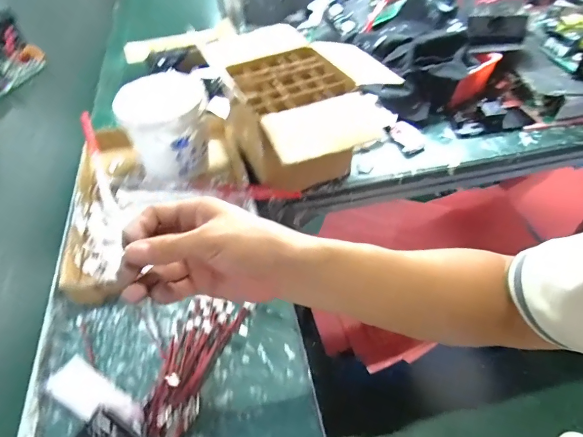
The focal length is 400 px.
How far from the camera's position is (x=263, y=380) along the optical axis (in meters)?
0.41

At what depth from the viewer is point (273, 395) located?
40.1 centimetres

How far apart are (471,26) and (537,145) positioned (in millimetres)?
236

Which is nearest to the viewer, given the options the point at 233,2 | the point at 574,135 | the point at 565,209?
the point at 574,135

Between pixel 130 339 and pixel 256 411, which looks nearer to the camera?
pixel 256 411

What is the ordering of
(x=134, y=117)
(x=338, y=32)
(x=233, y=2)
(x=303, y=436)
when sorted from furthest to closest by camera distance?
(x=233, y=2), (x=338, y=32), (x=134, y=117), (x=303, y=436)

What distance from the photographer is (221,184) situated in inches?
23.49

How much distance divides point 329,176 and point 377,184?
0.249ft

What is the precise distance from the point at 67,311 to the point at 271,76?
39.7 cm

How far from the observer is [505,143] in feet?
2.13

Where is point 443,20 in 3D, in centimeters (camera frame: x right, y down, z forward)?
(27.2, -35.5, 71.7)

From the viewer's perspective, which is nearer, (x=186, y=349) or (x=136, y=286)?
(x=136, y=286)

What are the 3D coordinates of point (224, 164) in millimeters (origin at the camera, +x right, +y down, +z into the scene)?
(-110, -89, 660)

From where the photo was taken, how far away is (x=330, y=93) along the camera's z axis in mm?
508

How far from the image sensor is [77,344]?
446 mm

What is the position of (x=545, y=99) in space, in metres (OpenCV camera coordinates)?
(0.427, -0.200, 0.671)

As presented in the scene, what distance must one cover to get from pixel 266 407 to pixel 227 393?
0.04m

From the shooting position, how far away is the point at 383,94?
67.2cm

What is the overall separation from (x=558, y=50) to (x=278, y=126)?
557 millimetres

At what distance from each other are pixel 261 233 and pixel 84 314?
11.64 inches

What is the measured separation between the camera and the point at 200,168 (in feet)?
2.04

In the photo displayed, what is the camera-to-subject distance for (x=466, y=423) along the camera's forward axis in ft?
3.21
